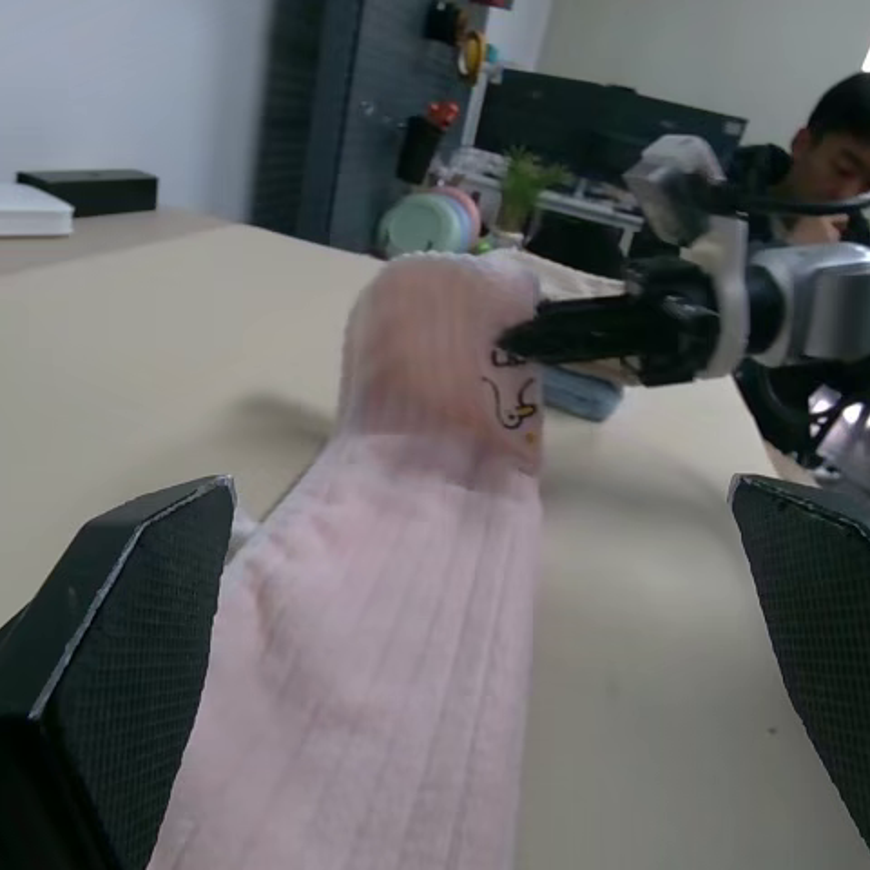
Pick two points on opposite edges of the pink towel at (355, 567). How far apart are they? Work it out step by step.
Physical size ~ 12.4 cm
Endpoints: (238, 557), (534, 583)
Size in the image = sqrt((534 - 238)**2 + (583 - 557)**2) = 297 px
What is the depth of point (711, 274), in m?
0.353
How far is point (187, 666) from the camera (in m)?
0.083
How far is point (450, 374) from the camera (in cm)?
37.3
